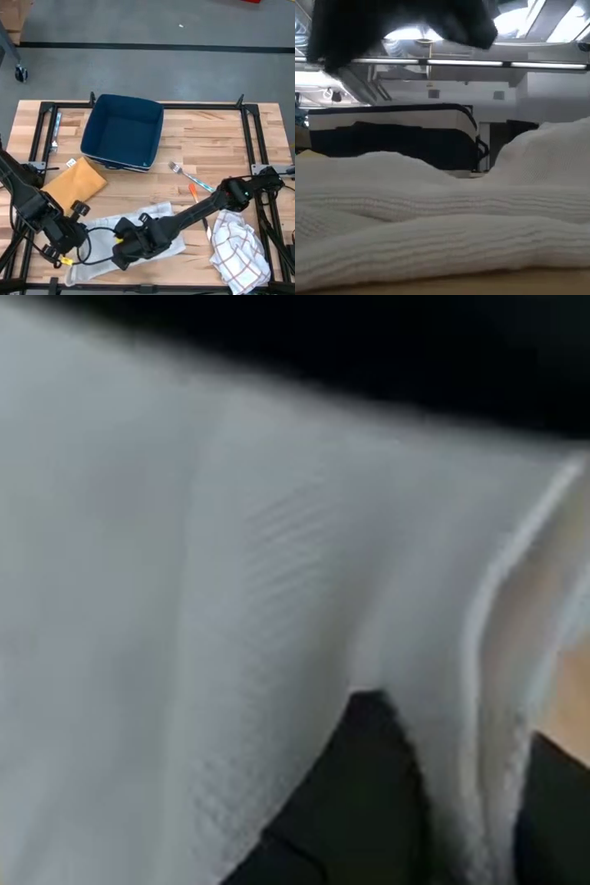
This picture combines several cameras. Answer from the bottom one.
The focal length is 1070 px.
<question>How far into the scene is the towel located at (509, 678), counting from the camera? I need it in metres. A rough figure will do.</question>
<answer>About 0.10 metres.</answer>
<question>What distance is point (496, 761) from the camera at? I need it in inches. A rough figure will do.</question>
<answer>Point (496, 761) sits about 3 inches away.</answer>
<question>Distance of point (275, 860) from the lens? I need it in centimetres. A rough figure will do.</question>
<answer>Looks like 7 centimetres.</answer>
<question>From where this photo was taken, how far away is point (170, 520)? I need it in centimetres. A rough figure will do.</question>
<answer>I'd estimate 22 centimetres.</answer>
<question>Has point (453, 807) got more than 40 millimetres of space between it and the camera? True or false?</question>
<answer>True.</answer>
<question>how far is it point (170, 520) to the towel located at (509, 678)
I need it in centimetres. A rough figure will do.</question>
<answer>Roughly 13 centimetres.</answer>
